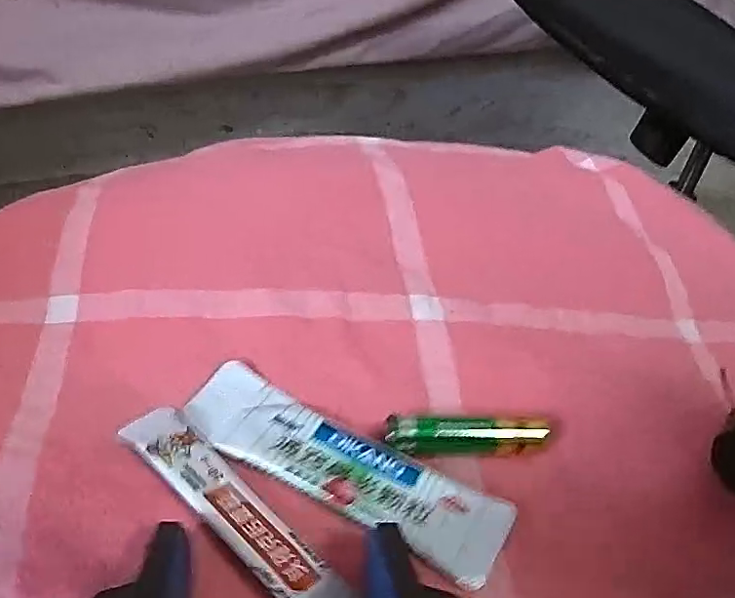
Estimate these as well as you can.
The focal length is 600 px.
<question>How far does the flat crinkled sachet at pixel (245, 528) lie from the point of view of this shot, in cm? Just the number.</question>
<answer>11.2</answer>
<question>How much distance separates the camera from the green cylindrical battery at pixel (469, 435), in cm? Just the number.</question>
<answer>14.0</answer>
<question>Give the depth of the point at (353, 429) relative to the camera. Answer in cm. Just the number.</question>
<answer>14.0</answer>
